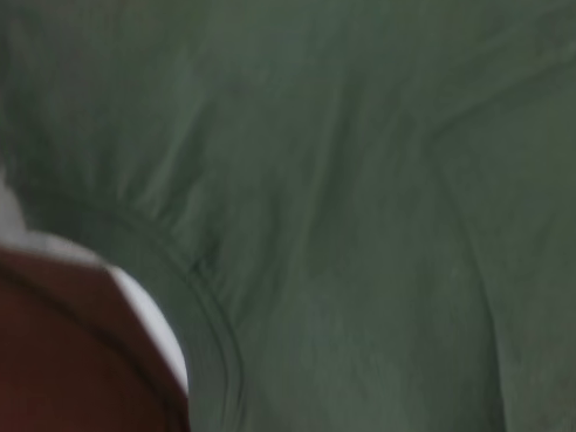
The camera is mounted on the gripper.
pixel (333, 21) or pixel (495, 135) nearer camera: pixel (495, 135)
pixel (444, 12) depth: 27 cm
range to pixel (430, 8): 28 cm
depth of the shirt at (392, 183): 27 cm
